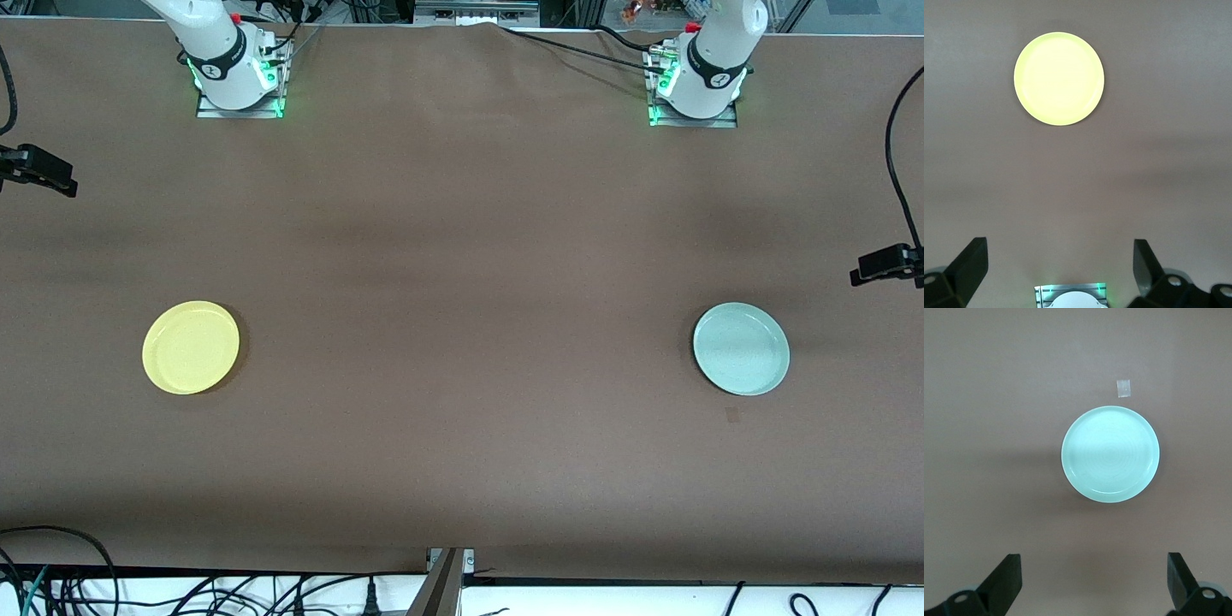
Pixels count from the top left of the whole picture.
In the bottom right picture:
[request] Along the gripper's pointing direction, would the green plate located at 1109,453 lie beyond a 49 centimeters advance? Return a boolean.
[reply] False
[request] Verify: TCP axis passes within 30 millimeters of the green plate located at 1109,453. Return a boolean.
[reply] False
